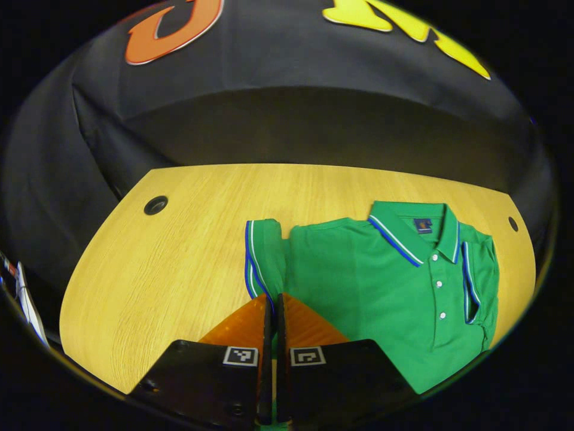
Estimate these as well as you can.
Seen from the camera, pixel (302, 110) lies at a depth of 259 mm.
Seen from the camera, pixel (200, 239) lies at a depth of 237 mm.
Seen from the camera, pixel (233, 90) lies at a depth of 236 mm.
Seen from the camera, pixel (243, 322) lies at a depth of 92 mm.
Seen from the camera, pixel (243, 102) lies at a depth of 256 mm.
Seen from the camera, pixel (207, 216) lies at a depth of 268 mm.
